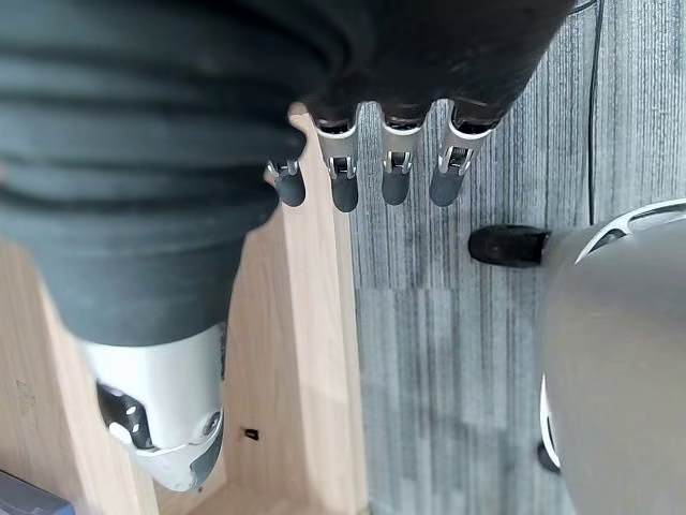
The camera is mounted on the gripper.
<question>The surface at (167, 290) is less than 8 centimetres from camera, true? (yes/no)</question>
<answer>Yes.</answer>
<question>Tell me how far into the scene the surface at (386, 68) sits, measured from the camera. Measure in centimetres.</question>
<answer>6.9 centimetres from the camera.</answer>
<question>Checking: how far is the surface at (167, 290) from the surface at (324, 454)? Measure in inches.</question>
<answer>Roughly 28.2 inches.</answer>
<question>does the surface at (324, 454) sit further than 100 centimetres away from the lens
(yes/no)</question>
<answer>No.</answer>
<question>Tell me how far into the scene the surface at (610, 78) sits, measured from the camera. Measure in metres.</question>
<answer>0.447 metres.</answer>
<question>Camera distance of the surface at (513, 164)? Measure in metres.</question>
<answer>Its depth is about 0.511 metres.</answer>
